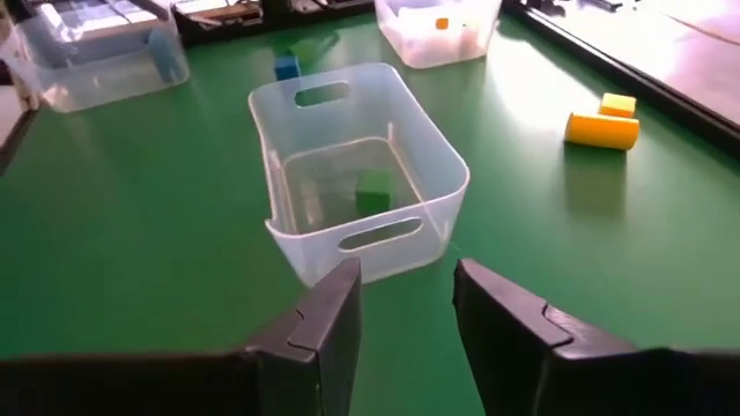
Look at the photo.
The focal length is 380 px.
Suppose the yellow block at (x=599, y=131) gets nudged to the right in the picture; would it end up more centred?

No.

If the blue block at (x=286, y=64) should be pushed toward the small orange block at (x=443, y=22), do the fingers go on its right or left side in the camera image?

Left.

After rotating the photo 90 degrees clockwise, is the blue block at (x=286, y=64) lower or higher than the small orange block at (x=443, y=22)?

Higher.

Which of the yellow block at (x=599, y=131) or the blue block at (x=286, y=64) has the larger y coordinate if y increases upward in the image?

The blue block.

